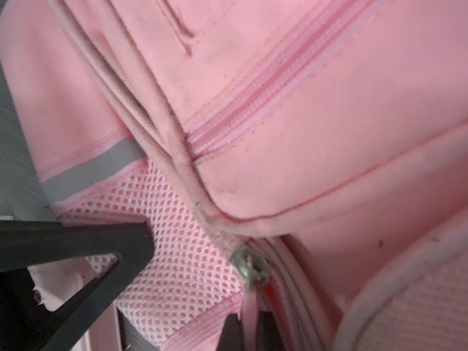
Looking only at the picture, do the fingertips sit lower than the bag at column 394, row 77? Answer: Yes.
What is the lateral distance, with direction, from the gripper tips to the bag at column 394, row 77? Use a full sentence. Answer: The sideways correction needed to align the end effector with the bag at column 394, row 77 is 3.3 cm right.
